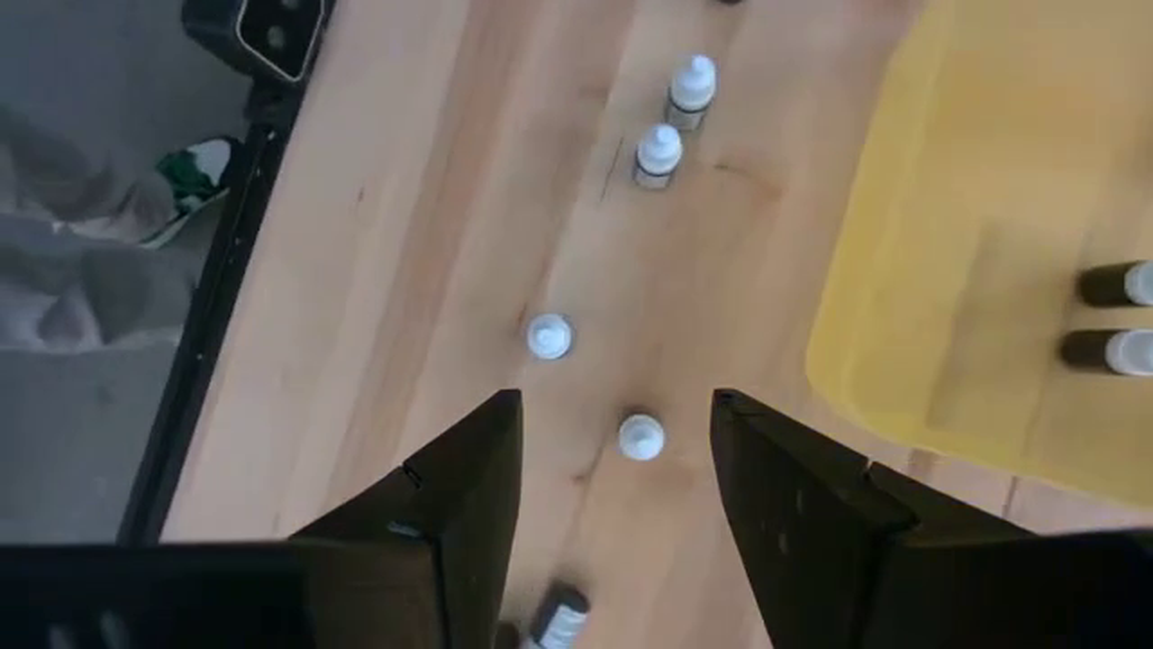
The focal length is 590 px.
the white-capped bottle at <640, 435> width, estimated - 0.7 in
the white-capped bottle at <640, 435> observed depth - 8.9 in
